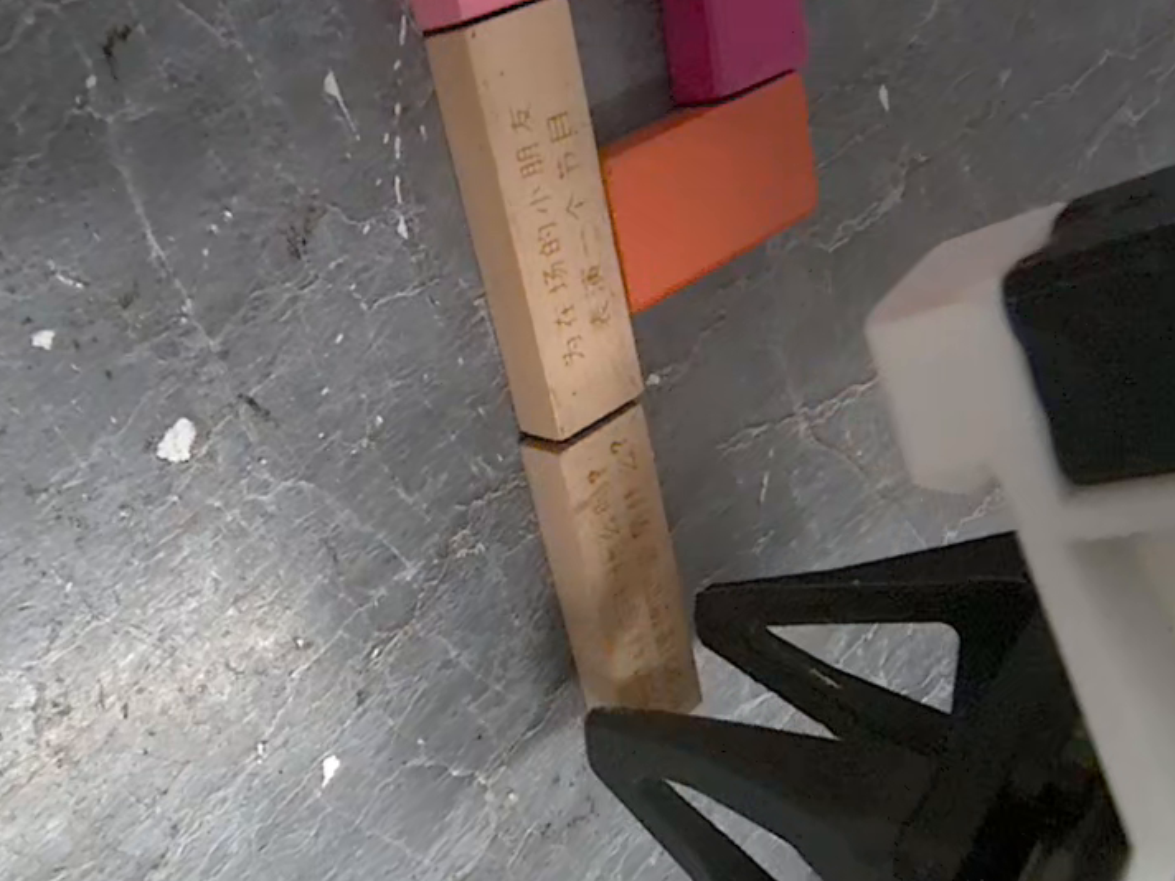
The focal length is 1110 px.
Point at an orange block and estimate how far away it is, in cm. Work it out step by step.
Position in the image: (713, 179)
Opposite edges: (680, 113), (743, 251)
Span in the image = √((743 − 680)² + (251 − 113)²) = 152 px
Physical span ≈ 3.1 cm
Distance from the camera = focal length × physical span / span in the image = 1110 × 3.1 / 152 = 22.6 cm
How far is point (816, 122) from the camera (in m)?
0.269
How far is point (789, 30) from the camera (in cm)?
23.7
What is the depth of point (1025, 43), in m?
0.310
